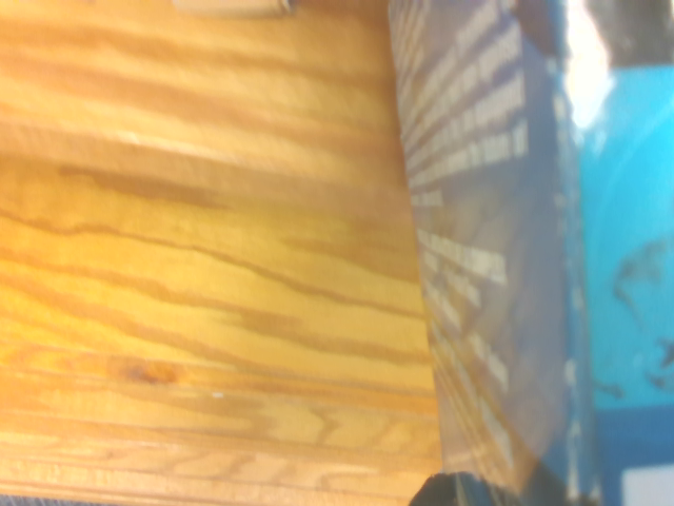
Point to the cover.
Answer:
(495, 242)

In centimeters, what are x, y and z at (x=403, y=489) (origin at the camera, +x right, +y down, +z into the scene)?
(4.5, 16.7, 44.3)

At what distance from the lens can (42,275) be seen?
17.28 inches

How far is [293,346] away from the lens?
0.458 meters

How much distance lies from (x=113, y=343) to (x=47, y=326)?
43mm

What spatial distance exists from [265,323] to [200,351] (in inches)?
1.94

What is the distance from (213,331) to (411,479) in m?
0.172

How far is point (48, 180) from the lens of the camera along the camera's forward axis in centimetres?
46.2

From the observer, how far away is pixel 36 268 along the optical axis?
440 millimetres

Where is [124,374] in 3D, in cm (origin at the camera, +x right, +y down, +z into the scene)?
(-14.2, 8.5, 42.9)

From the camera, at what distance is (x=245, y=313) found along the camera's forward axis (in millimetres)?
460

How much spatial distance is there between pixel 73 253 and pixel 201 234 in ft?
0.289

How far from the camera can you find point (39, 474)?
395mm

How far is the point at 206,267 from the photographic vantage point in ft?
1.527

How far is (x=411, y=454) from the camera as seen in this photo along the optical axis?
45.1 cm
